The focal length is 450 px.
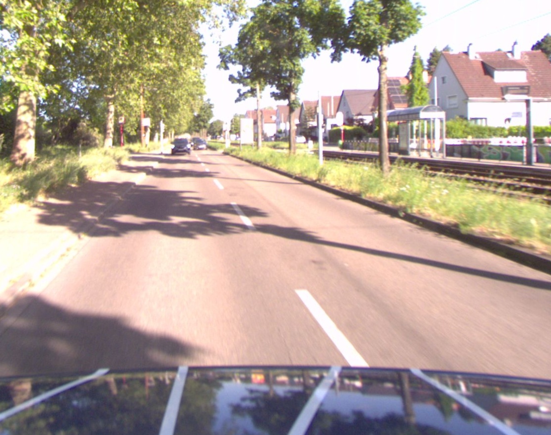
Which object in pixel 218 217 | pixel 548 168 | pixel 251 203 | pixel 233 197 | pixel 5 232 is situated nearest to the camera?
pixel 5 232

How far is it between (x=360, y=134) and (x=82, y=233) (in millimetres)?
63003

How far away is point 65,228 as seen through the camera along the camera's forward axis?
7.79m

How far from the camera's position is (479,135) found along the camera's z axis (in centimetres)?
4664

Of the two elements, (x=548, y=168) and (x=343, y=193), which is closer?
(x=343, y=193)

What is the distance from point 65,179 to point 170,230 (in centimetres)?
633

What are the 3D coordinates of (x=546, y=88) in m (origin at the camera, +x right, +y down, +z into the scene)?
(28.39, -14.29, 54.02)

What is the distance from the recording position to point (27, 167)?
1208 centimetres

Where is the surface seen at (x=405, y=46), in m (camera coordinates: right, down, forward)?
(3.55, -4.82, 13.09)

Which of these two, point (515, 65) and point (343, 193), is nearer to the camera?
point (343, 193)

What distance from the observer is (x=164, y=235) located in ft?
25.4

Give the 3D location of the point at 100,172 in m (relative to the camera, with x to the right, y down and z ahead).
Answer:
(-6.99, -1.66, 16.89)

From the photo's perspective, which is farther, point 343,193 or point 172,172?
point 172,172

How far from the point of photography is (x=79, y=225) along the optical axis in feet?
26.3

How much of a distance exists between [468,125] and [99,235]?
5034 cm

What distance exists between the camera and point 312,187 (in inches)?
565

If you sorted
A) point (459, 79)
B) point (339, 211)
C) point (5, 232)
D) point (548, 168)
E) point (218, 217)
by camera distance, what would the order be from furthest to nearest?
1. point (459, 79)
2. point (548, 168)
3. point (339, 211)
4. point (218, 217)
5. point (5, 232)

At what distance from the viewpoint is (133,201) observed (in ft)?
37.4

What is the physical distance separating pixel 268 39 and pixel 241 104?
9.27 metres

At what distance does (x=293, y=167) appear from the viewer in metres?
19.9

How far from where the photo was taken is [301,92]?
71.7 feet

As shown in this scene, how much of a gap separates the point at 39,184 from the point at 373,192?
25.9 feet

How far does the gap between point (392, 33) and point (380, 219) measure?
21.8 ft
